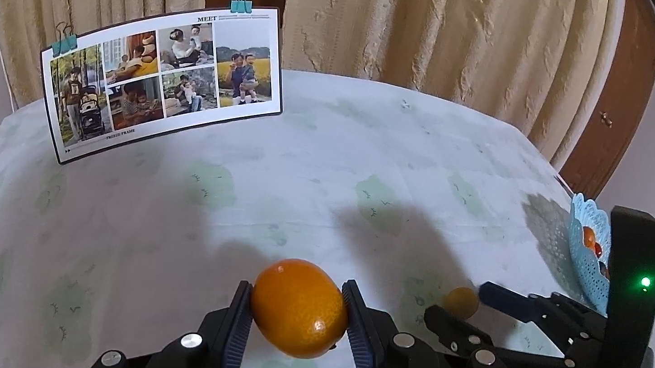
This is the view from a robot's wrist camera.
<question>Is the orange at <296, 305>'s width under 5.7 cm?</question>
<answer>yes</answer>
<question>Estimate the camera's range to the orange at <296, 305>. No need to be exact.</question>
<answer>10 cm</answer>
